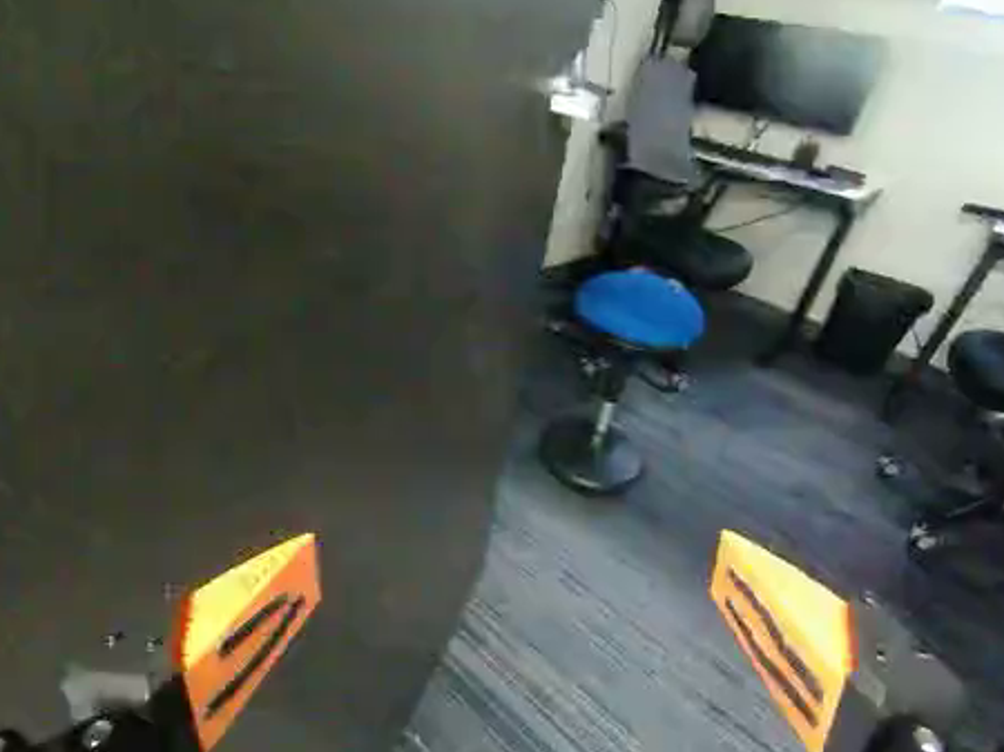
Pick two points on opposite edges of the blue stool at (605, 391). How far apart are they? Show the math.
Real size ≈ 60.7 cm
Endpoints: (566, 483), (655, 276)
Apparent size = √((655 − 566)² + (483 − 276)²) = 225 px
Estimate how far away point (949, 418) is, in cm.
228.6
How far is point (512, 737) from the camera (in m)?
0.98
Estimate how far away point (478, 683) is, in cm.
105.1
